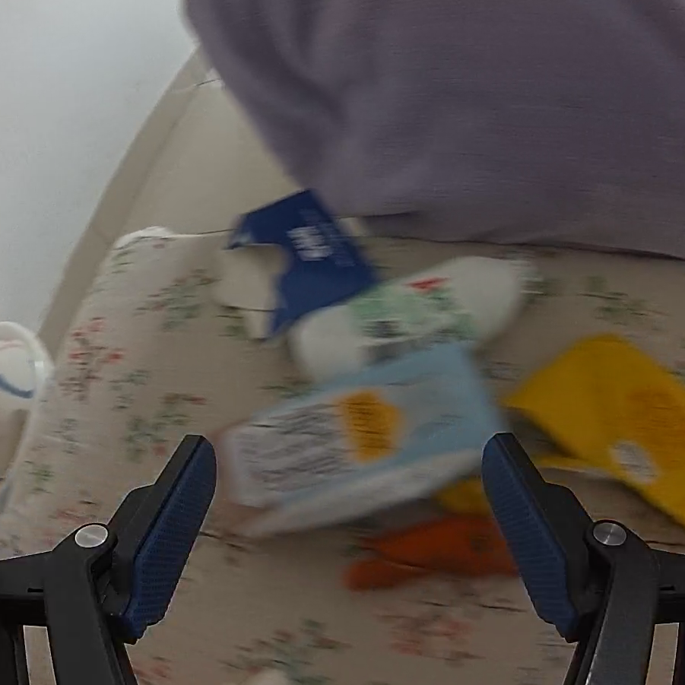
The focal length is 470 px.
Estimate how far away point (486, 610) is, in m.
0.162
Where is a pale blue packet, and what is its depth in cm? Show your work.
Location: (383, 436)
Edge pixels: (339, 378), (382, 509)
Apparent size = √((382 − 339)² + (509 − 378)²) = 138 px
Physical size ≈ 5.5 cm
Distance = focal length × physical size ÷ apparent size = 470 × 5.5 ÷ 138 = 18.7 cm
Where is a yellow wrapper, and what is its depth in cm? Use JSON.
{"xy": [607, 402], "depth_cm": 18.1}
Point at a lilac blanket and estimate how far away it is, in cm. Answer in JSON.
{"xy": [471, 31], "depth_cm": 17.8}
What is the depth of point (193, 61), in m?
1.122
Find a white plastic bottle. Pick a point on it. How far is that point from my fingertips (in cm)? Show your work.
Where the fingertips would meet: pixel (353, 449), depth ≈ 12.9 cm
White plastic bottle: pixel (467, 299), depth ≈ 21.1 cm
Ahead = object depth − fingertip depth = 21.1 − 12.9 = 8.2 cm
Right of the fingertips ≈ 5.3 cm
Down from the fingertips ≈ -4.6 cm
Straight-line distance = √(ahead² + right² + down²) = √(8.2² + 5.3² + (-4.6)²) = 10.8 cm
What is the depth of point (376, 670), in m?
0.158
